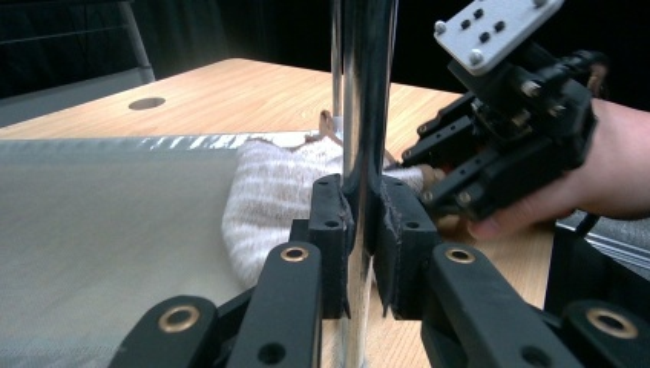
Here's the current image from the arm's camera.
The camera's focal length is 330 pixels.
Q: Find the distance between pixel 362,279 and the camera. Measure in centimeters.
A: 9.6 cm
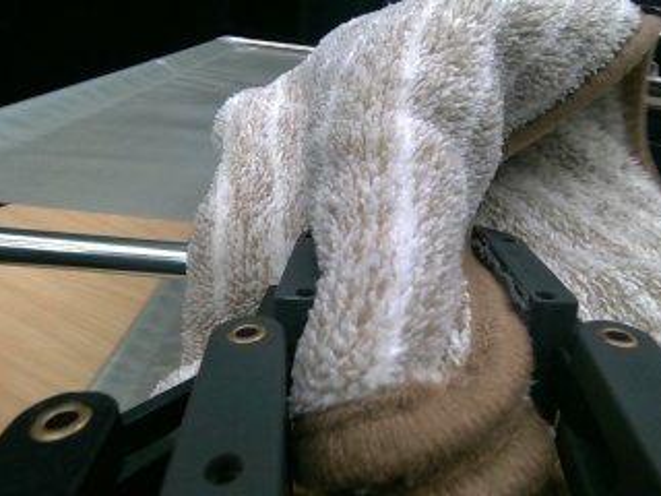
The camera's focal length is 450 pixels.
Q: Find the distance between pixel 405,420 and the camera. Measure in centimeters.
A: 6.4 cm
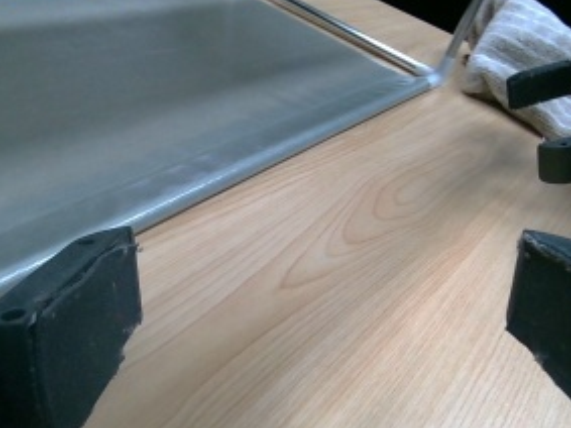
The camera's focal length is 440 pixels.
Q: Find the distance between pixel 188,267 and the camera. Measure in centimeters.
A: 17.6 cm
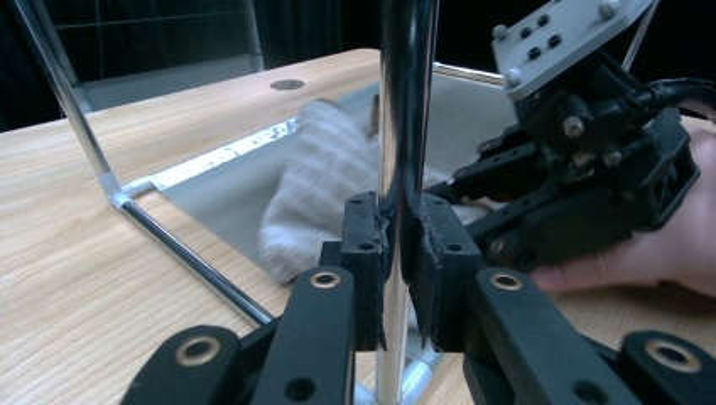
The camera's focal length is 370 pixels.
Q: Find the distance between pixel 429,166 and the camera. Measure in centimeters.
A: 33.2 cm
